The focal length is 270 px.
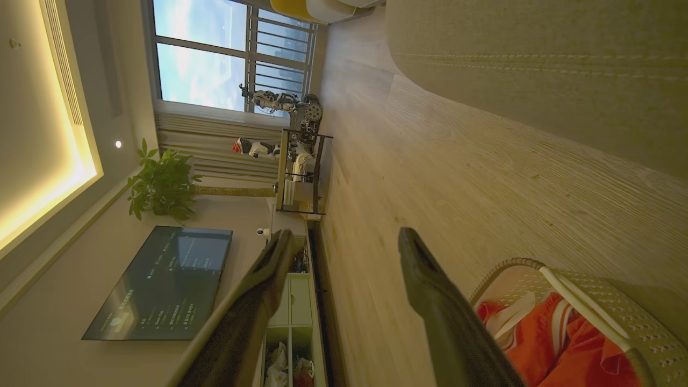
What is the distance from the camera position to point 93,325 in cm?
192.3

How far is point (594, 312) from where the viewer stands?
29.5 cm

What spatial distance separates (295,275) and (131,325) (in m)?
1.26

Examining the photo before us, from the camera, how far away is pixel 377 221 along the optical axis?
131.6 centimetres

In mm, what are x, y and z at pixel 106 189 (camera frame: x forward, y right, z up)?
(3169, -2835, 64)

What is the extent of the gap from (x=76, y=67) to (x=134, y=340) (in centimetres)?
265.3

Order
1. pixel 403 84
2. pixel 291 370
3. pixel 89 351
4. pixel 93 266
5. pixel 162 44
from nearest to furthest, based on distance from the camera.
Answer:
pixel 403 84
pixel 291 370
pixel 89 351
pixel 93 266
pixel 162 44

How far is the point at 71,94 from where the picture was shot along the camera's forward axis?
2586 mm

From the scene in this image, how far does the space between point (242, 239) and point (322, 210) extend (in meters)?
0.93

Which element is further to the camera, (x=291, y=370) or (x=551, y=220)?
(x=291, y=370)

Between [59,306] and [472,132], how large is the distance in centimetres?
311.8

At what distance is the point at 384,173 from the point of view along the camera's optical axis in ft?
4.13

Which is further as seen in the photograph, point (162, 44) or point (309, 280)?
point (162, 44)

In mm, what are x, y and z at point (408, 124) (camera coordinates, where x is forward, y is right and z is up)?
(1060, 258, 276)

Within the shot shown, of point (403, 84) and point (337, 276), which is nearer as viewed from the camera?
point (403, 84)

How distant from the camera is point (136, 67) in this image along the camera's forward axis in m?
3.21

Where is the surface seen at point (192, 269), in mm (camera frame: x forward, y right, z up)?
(2437, -1367, -682)

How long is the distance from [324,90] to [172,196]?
2201 millimetres

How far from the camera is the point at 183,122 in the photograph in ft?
11.64

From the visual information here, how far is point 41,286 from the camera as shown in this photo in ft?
7.11

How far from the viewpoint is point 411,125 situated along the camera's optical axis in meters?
1.03

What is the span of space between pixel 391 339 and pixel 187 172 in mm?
3120

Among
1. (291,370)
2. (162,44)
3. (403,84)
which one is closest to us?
(403,84)
